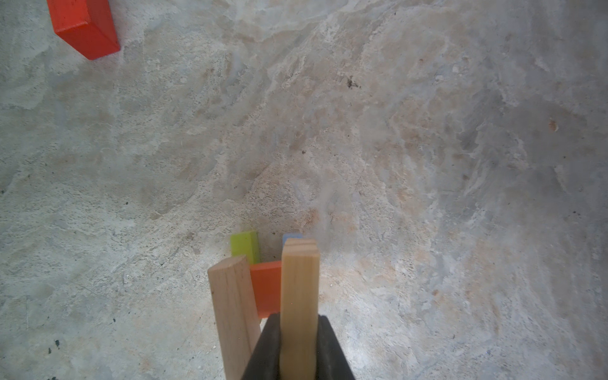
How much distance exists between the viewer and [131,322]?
0.18 meters

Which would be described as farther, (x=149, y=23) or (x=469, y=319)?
(x=149, y=23)

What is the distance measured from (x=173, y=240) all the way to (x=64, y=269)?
0.10 meters

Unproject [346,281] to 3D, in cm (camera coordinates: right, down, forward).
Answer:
(4.4, 6.2, 17.7)

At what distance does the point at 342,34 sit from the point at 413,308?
0.751 ft

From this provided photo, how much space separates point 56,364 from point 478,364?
34.7cm

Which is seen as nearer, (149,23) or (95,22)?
(95,22)

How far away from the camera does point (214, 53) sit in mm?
191

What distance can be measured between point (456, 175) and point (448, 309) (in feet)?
0.34

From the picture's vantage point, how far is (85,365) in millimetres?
175

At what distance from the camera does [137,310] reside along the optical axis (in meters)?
0.18

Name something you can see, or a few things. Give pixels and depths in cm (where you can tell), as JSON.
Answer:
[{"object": "red block", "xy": [266, 287], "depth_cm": 13.3}, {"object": "tan wood block", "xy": [300, 279], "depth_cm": 8.0}, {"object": "green bar", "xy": [244, 244]}]

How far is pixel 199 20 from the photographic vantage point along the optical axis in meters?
0.19

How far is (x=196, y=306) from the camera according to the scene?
0.18m

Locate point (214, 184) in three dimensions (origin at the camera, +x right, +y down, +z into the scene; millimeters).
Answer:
(-69, -15, 183)

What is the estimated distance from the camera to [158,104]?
18.9 cm

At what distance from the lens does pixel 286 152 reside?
184 mm

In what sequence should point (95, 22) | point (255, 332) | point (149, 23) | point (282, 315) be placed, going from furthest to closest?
point (149, 23), point (95, 22), point (255, 332), point (282, 315)
